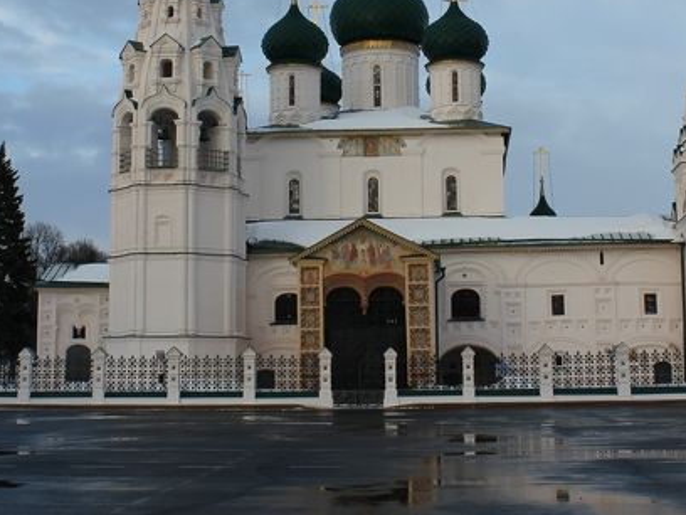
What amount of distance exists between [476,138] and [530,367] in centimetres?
923

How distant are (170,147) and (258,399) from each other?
409 inches

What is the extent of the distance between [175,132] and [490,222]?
38.3ft

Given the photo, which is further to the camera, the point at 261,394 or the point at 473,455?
the point at 261,394

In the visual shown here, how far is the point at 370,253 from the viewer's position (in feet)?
140

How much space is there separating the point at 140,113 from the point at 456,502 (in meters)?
32.0

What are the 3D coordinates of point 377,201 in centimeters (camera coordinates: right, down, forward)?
(126, -207, 4778)

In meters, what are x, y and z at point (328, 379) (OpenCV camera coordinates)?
(-0.38, 3.25, 35.35)

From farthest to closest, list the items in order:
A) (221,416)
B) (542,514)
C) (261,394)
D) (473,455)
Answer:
(261,394), (221,416), (473,455), (542,514)

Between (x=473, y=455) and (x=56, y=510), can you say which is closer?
(x=56, y=510)

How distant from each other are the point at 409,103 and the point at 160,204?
1295 centimetres

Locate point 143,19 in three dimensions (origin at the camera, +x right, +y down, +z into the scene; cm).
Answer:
(-660, -787, 4280)

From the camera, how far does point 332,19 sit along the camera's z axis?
50.2 meters

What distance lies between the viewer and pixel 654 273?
44.4 m

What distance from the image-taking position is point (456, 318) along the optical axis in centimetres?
4491

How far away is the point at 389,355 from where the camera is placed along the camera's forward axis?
35.2 metres

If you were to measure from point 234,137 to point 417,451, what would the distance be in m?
26.1

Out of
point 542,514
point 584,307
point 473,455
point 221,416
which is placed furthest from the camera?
point 584,307

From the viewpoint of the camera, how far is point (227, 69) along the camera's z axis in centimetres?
4285

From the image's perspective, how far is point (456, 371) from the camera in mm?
44637

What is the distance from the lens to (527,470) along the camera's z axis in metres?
14.6

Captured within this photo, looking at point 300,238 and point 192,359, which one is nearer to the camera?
point 192,359

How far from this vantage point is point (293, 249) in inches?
1754
